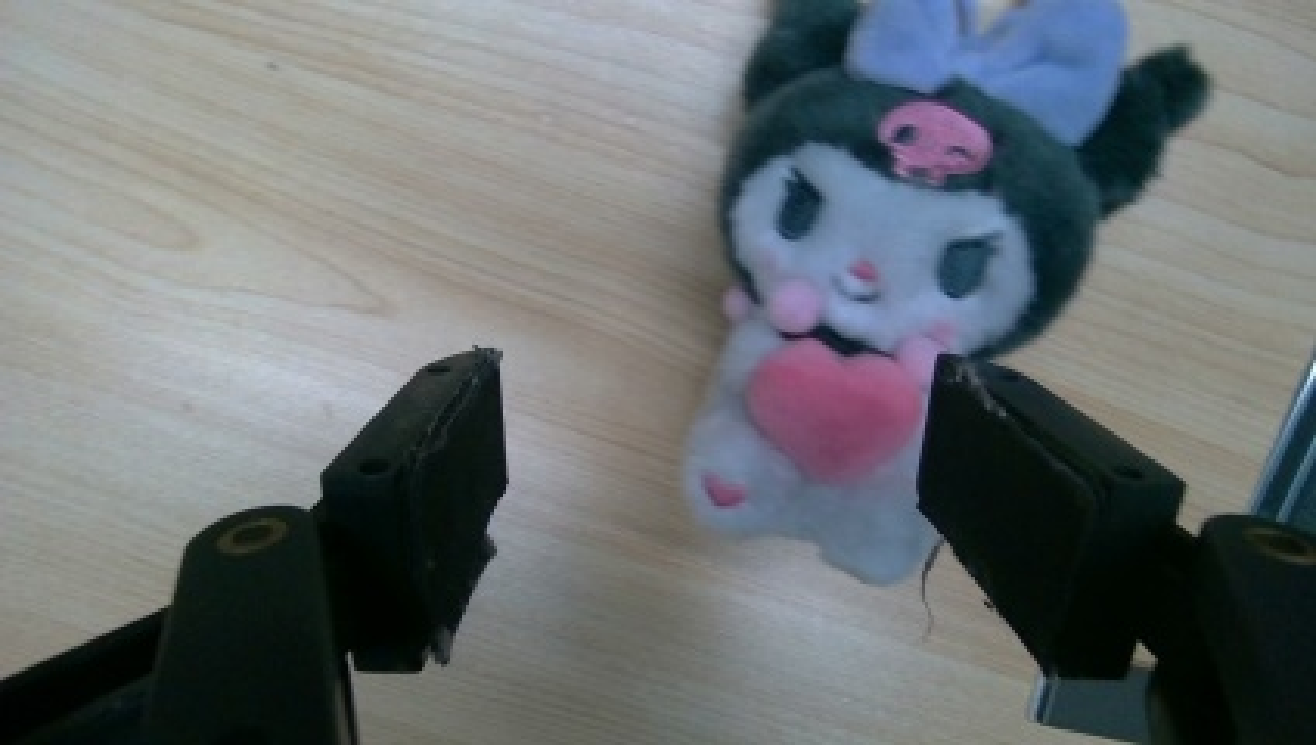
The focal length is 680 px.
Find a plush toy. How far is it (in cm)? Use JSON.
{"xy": [870, 327], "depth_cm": 12.4}
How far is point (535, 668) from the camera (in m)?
0.18
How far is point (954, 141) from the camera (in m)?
0.12
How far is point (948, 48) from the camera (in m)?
0.12
